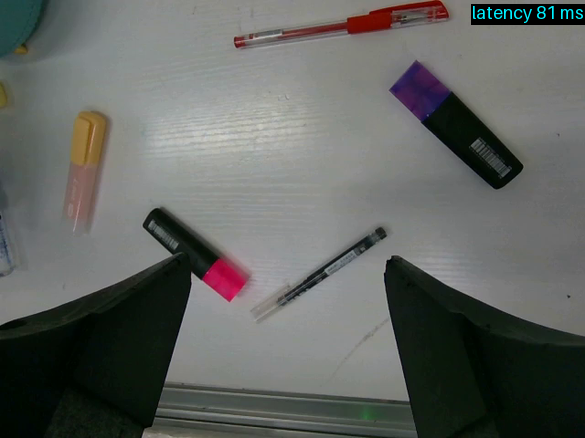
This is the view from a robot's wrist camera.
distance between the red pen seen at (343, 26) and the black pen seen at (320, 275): 7 inches.
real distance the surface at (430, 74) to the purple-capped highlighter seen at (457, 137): 2 inches.
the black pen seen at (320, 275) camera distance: 12 inches.
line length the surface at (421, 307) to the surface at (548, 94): 8 inches.
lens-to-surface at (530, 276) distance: 11 inches.
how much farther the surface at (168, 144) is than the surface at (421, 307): 8 inches.
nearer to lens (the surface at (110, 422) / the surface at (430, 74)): The surface at (110, 422).
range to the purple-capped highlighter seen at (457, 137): 10 inches.
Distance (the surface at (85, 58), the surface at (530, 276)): 16 inches.
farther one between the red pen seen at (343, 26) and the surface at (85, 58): The surface at (85, 58).
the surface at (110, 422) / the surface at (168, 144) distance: 10 inches.
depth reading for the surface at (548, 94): 9 inches.
